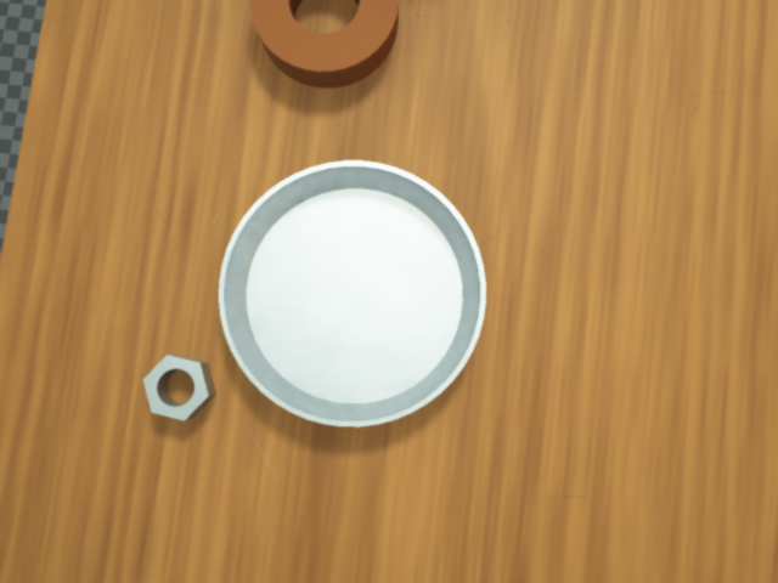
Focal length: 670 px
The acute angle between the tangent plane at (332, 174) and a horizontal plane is 71 degrees.
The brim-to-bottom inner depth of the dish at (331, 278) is 15 millimeters.
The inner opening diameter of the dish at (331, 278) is 111 millimeters.
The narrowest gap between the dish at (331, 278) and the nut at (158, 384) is 16 millimeters.
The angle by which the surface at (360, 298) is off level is 0 degrees.
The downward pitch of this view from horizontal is 85 degrees.
